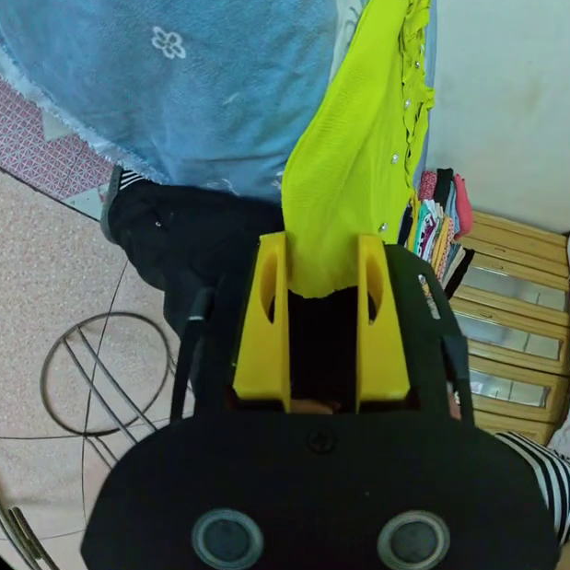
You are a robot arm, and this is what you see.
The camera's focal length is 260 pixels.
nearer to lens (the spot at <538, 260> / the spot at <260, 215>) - the spot at <260, 215>
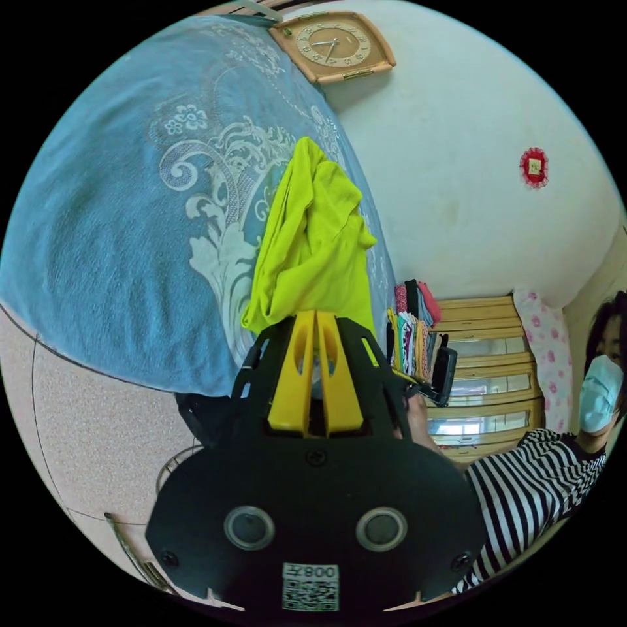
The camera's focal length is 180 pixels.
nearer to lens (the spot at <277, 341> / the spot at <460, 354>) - the spot at <277, 341>
